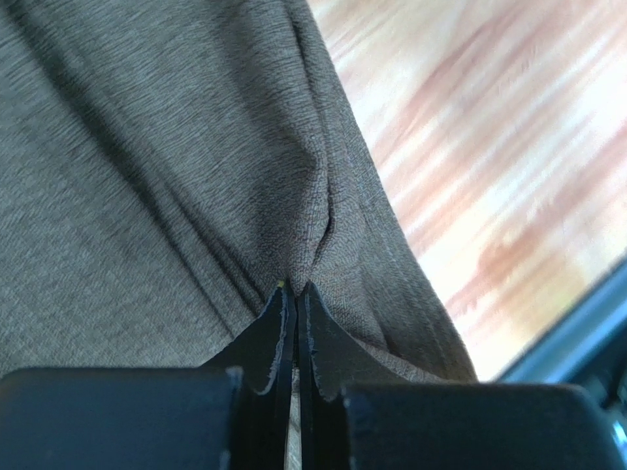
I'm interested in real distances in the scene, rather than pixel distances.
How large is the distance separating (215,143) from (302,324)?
0.223 ft

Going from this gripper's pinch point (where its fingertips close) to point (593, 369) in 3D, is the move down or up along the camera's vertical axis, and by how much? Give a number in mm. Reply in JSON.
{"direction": "down", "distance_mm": 63}

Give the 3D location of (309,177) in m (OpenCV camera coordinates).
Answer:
(-0.002, -0.020, 0.145)

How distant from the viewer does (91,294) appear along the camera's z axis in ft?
0.440

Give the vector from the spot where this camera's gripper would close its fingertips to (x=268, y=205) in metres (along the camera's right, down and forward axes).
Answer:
(-0.010, -0.030, -0.001)

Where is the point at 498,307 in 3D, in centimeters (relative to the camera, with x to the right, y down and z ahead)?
(9.6, 3.8, 22.3)

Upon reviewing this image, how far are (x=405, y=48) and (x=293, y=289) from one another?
94mm

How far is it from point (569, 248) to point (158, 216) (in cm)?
21.0

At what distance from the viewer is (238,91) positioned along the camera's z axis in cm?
13.4

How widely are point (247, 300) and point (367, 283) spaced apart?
0.052m

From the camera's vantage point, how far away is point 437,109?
0.167m

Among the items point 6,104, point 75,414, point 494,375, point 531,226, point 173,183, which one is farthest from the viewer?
point 494,375

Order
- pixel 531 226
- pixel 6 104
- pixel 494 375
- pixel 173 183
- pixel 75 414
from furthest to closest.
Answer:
pixel 494 375 > pixel 531 226 > pixel 173 183 > pixel 6 104 > pixel 75 414

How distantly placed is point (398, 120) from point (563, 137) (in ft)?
0.302

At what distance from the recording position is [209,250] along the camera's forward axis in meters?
0.147

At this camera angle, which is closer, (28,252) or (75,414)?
(75,414)

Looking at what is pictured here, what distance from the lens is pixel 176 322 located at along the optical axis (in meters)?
0.148

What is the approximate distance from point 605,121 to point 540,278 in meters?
0.083

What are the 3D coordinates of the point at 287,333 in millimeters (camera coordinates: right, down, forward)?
(-6, 23, 97)

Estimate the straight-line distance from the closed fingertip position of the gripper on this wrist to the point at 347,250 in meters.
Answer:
0.029

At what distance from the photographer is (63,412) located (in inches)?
1.18

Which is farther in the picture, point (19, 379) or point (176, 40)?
point (176, 40)

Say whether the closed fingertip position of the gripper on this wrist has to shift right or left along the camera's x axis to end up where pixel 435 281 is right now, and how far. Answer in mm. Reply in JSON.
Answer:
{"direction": "right", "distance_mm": 62}

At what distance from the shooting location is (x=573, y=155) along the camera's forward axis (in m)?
0.206

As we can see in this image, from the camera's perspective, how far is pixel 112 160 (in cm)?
12.5

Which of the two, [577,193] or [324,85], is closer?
[324,85]

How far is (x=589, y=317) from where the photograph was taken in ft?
0.855
